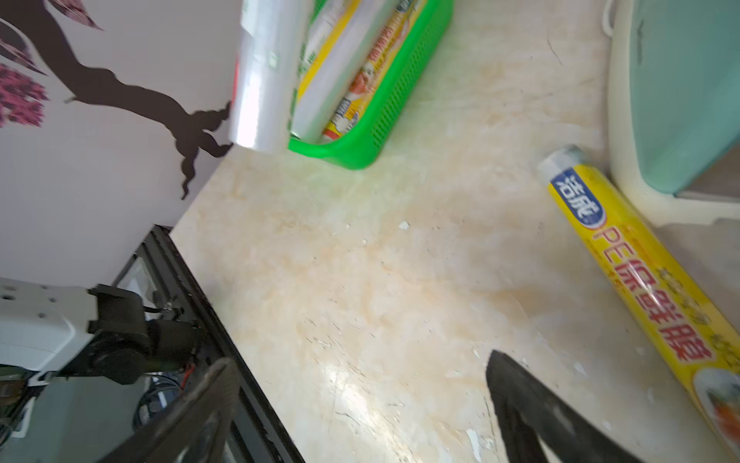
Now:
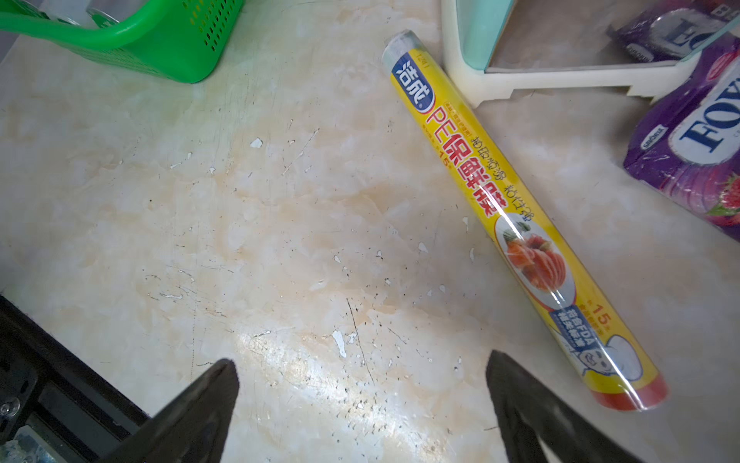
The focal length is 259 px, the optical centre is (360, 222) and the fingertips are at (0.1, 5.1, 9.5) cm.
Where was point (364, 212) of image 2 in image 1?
[508, 311]
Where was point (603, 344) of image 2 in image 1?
out of view
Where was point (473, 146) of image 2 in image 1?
[659, 277]
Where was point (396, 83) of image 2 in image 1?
[555, 192]
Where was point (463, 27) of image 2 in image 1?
[645, 150]
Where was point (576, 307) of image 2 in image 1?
out of view
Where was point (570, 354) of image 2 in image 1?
out of view
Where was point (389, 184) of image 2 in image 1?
[538, 288]
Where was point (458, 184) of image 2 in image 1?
[635, 311]
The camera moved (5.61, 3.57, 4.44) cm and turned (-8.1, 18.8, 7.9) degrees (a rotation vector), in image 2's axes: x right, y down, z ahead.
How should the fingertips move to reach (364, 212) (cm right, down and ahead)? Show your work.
In image 1: (508, 311)
Lens distortion: small
Without the rotation = (508, 311) rotated by (8.1, -18.8, -7.9) degrees = (414, 251)
Parallax in x = 414 - 364 = 50 px
Pixels from centre = 414 - 360 = 54 px
Depth = (focal length · move right - pixels from centre · move ahead) / parallax = (259 · 5.61 - 54 · 4.44) / 50 = (1452.99 - 239.76) / 50 = 1213.23 / 50 = 24.3 cm
Right of the camera = (x - centre x) · depth / focal length = (364 - 360) · 24.3 / 259 = 0.4 cm
Down from the camera = (y - centre y) · depth / focal length = (212 - 222) · 24.3 / 259 = -0.9 cm
Offset = (right, down, depth) - fingertips = (0.4, -0.9, 24.3) - (0.1, 5.1, 9.5) = (0.3, -6.0, 14.8) cm
Would the fingertips close on that exact spot? no
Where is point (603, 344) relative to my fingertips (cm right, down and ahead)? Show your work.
In image 1: out of view, so can't triangulate
Estimated depth ≈ 16.2 cm
Right of the camera ≈ 15.2 cm
Down from the camera ≈ 7.1 cm
Offset = (right, down, depth) - fingertips = (15.2, 7.1, 16.2) - (0.1, 5.1, 9.5) = (15.1, 2.0, 6.7) cm
Would the fingertips close on that exact spot? no
